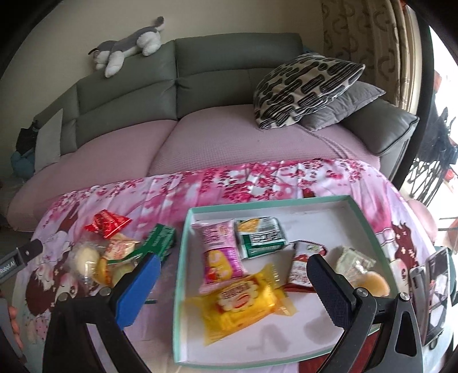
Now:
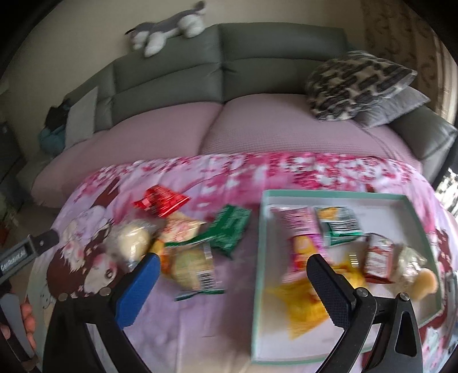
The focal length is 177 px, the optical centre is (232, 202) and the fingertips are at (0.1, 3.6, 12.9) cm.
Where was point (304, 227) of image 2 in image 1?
[219, 241]
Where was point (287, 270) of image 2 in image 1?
[203, 282]
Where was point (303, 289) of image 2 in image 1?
[214, 299]
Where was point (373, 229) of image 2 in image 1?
[303, 236]
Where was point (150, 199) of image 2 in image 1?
[98, 223]
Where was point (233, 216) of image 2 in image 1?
[160, 234]
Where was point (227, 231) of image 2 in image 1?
[155, 248]
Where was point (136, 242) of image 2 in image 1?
[87, 261]
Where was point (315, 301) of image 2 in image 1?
[223, 311]
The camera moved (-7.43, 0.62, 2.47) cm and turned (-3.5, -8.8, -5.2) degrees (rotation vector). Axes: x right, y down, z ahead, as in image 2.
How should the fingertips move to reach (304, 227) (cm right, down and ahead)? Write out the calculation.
Match in image 1: (219, 241)
Lens distortion: too large to triangulate
Depth ≈ 20.0 cm
Right of the camera ≈ 8.8 cm
Down from the camera ≈ 3.0 cm
Offset = (right, down, depth) - fingertips = (8.8, 3.0, 20.0) - (0.1, 3.6, 12.9) = (8.7, -0.6, 7.1) cm
Between the fingers? no
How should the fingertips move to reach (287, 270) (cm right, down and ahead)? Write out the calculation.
Match in image 1: (203, 282)
Lens distortion: too large to triangulate
Depth ≈ 17.8 cm
Right of the camera ≈ 6.1 cm
Down from the camera ≈ 7.5 cm
Offset = (right, down, depth) - fingertips = (6.1, 7.5, 17.8) - (0.1, 3.6, 12.9) = (6.0, 3.9, 4.9) cm
Between the fingers? no
